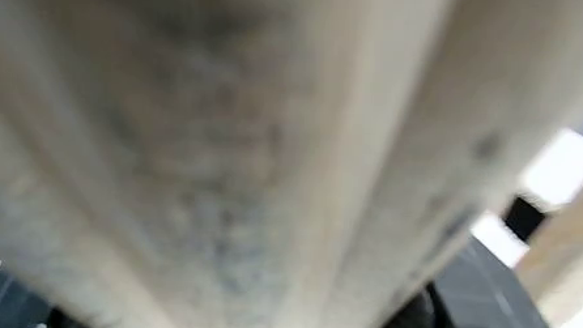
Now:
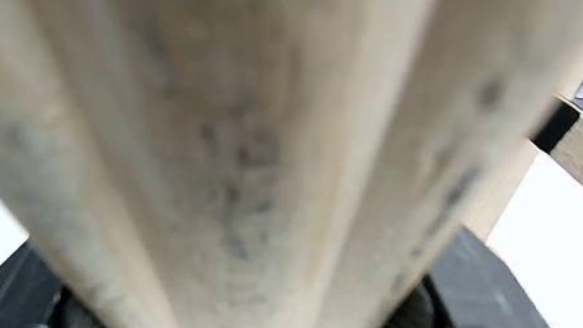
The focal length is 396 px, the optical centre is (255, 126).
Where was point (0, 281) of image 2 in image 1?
on the gripper
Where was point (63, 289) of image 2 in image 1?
on the gripper
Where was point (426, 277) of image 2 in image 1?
on the gripper
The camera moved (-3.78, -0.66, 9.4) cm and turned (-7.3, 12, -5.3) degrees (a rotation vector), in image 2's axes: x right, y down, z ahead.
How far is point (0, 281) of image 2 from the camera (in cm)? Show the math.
In image 1: it moves with the camera, so can't triangulate
Depth by eye: about 6.1 cm
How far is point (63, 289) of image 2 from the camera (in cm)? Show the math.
In image 1: it moves with the camera, so can't triangulate
Depth by eye: about 5.8 cm
